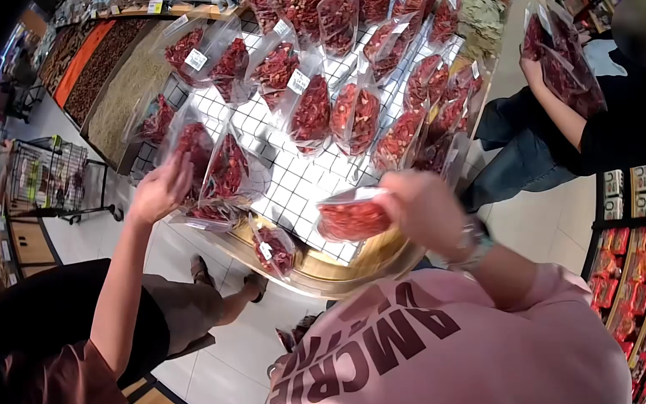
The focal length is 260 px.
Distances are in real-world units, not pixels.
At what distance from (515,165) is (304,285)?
82.6 centimetres

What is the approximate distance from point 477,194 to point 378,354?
3.777 ft

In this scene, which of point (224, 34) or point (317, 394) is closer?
point (317, 394)

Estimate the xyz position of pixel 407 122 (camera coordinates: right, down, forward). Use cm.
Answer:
(14.5, -14.2, 42.1)

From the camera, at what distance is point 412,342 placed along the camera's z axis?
0.628 feet

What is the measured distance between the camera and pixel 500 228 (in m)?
1.389

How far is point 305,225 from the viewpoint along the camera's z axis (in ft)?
1.903

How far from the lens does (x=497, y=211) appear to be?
1354 mm

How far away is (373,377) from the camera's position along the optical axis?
0.184m

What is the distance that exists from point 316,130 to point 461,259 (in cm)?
30.2

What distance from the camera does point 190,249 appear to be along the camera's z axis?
1357 mm

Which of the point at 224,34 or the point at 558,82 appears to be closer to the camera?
the point at 558,82

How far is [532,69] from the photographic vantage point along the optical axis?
1.280ft

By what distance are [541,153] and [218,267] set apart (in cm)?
159.1

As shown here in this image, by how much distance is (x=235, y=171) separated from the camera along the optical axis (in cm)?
45.9

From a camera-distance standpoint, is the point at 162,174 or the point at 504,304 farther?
the point at 162,174

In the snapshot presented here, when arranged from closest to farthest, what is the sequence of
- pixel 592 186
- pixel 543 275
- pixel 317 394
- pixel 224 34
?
1. pixel 317 394
2. pixel 543 275
3. pixel 224 34
4. pixel 592 186

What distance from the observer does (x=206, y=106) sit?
588 mm

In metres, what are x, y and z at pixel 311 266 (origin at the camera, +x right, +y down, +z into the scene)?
(-0.033, 0.164, 0.654)

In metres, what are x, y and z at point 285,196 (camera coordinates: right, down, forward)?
(-0.086, -0.012, 0.593)

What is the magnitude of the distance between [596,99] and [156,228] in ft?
6.401

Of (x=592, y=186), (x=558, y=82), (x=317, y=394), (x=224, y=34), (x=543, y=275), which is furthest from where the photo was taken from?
(x=592, y=186)

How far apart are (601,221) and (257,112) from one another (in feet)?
7.715
